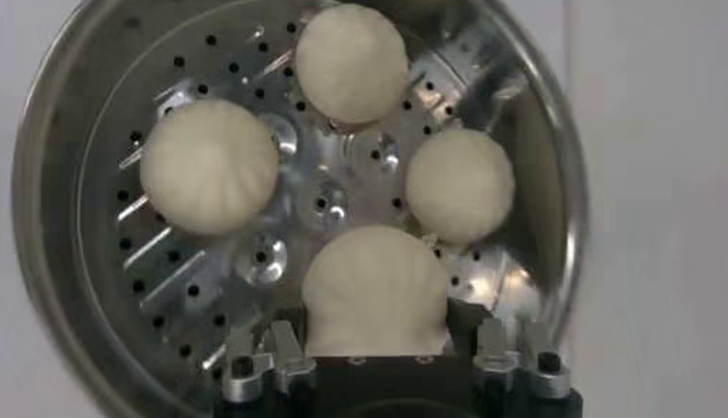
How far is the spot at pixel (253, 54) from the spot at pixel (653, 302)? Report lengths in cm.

49.9cm

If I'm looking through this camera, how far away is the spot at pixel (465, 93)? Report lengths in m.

0.331m

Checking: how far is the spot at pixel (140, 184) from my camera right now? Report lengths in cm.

27.1cm

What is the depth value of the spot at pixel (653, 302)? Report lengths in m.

0.523m

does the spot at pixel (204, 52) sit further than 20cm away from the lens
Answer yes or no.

yes

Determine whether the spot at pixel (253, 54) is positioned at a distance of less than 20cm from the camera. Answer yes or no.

no

